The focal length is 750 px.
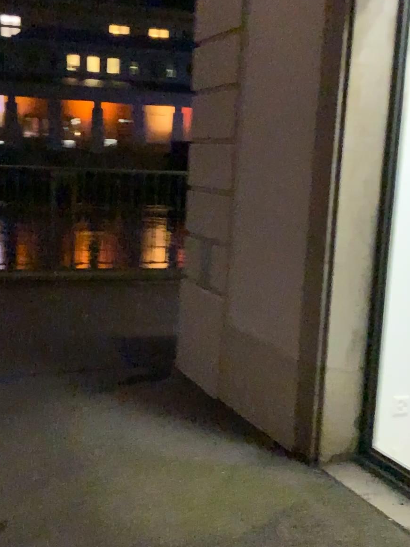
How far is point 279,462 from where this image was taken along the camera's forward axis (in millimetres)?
3267

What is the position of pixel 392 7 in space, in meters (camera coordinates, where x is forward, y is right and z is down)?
(3.00, 0.75, -1.06)

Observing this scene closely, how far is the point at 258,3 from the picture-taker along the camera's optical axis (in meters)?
3.61

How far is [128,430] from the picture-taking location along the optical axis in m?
3.56

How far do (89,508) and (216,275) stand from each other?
5.21 ft

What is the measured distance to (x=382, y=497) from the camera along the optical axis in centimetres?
291

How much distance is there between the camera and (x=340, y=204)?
3065 millimetres

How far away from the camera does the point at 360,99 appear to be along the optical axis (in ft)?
9.99

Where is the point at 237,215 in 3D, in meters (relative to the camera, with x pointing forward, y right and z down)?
(3.90, 0.17, -0.30)

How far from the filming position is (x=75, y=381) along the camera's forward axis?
4258 millimetres

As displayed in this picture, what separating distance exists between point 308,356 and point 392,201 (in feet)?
2.46

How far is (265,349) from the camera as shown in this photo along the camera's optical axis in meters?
3.56

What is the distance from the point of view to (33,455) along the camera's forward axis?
325 centimetres

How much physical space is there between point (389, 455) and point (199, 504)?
1.05 metres

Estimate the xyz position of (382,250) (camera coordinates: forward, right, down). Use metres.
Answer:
(3.23, 0.76, -0.10)
